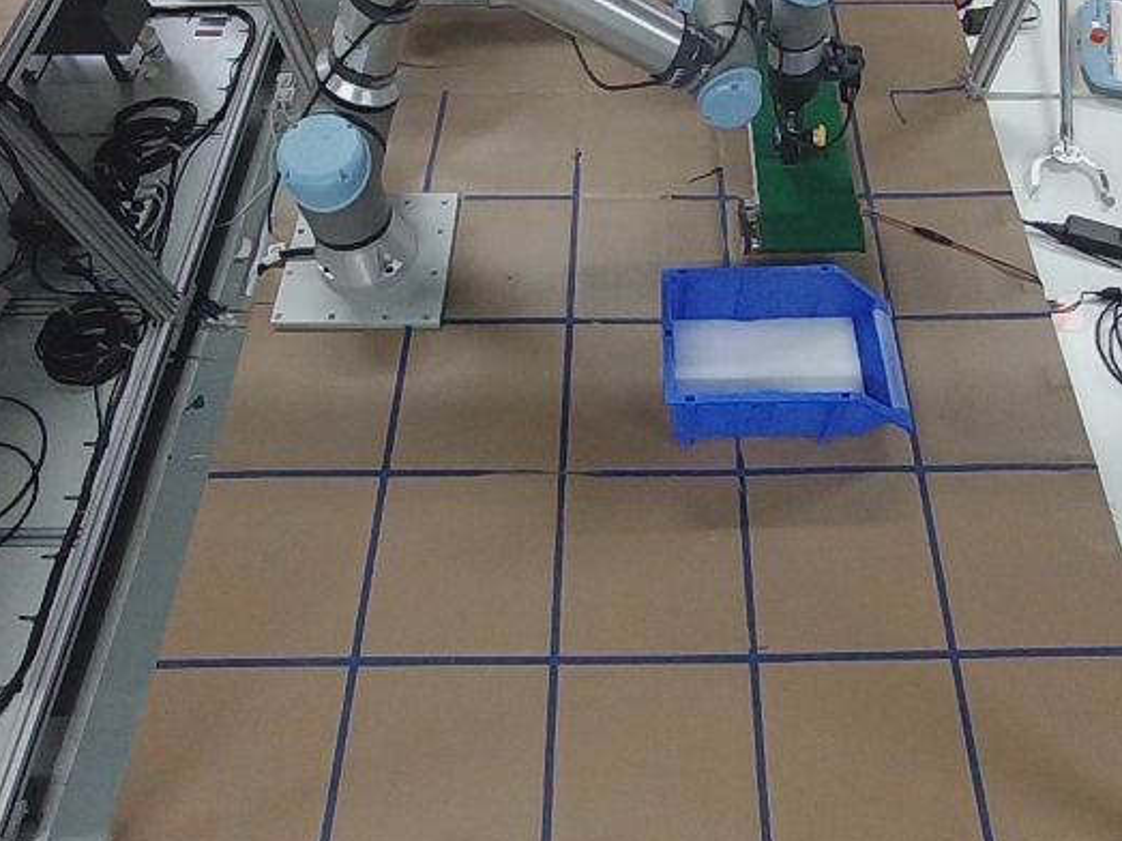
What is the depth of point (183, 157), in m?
2.222
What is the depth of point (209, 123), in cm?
229.7
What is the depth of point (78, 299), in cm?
196.4
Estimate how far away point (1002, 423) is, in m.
1.088
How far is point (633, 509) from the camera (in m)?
1.034
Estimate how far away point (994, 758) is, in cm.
88.7
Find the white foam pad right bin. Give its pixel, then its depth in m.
(726, 355), 1.116 m
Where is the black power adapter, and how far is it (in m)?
(1084, 232), 1.329 m
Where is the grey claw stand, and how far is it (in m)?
(1067, 153), 1.419 m
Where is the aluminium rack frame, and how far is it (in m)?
(119, 166), 2.160 m
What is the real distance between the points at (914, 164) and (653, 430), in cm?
65.7
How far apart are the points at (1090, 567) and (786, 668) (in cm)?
40.8
